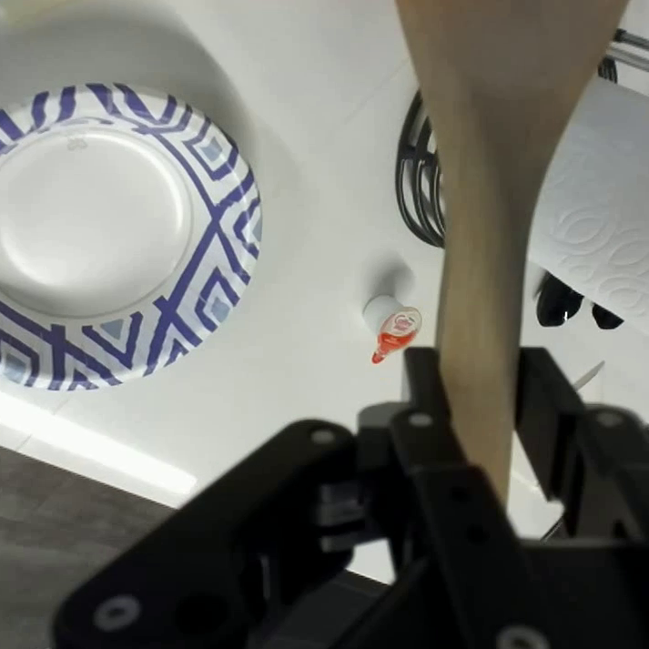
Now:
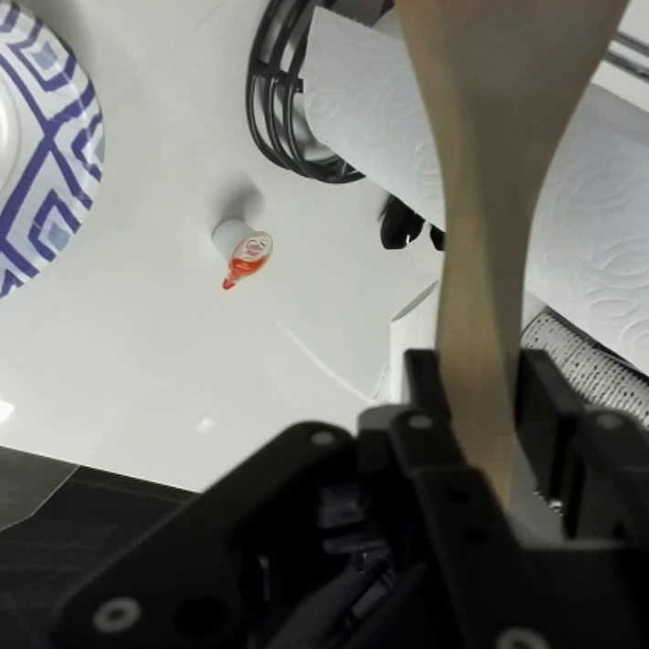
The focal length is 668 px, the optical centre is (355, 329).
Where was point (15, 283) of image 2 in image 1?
[182, 351]
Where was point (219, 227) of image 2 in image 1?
[370, 303]
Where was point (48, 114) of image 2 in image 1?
[215, 200]
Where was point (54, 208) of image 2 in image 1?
[217, 284]
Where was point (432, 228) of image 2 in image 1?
[593, 306]
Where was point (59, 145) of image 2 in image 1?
[223, 227]
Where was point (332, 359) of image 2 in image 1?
hidden
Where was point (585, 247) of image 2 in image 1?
out of view
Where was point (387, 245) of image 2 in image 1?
[543, 322]
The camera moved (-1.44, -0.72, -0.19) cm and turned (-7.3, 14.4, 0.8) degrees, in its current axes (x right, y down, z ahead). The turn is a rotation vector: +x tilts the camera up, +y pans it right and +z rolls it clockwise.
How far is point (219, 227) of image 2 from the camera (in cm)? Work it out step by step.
Match in image 1: (370, 303)
Lens distortion: small
With the camera's turn undone = (370, 303) rotated by (7.3, -14.4, -0.8) degrees = (197, 216)
Shift in x = 197 − 219 = -22 px
Pixels from centre = 197 − 355 = -158 px
Depth = (focal length × move right − pixels from centre × move ahead) / shift = (668 × (-1.44) − (-158) × (-0.19)) / (-22) = (-961.92 − 30.02) / (-22) = -991.94 / (-22) = 45.1 cm
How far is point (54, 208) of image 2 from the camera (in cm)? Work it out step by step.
Match in image 1: (217, 284)
Lens distortion: small
With the camera's turn undone = (217, 284) rotated by (7.3, -14.4, -0.8) degrees = (22, 192)
Shift in x = 22 − 54 = -32 px
Pixels from centre = 22 − 355 = -333 px
Depth = (focal length × move right − pixels from centre × move ahead) / shift = (668 × (-1.44) − (-333) × (-0.19)) / (-32) = (-961.92 − 63.27) / (-32) = -1025.19 / (-32) = 32.0 cm
